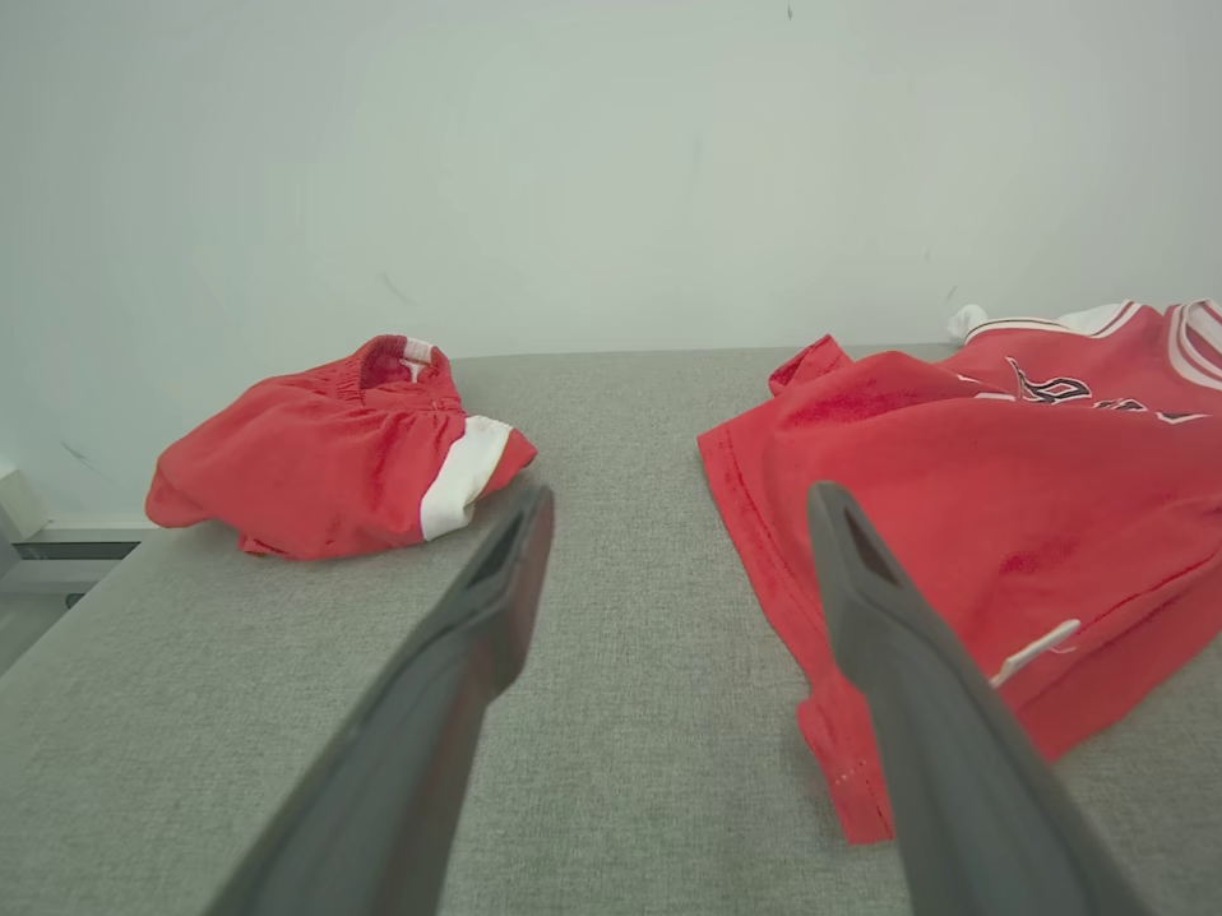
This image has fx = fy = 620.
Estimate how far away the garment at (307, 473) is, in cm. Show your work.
Actual size ≈ 15.1 cm
Opposite edges: (171, 526), (465, 414)
Size in pixels = √((465 - 171)² + (526 - 414)²) = 315 px
Depth = focal length × actual size / size in pixels = 620 × 15.1 / 315 = 29.7 cm
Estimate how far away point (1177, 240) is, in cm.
61.2
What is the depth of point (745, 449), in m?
0.31
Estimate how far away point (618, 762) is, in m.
0.20
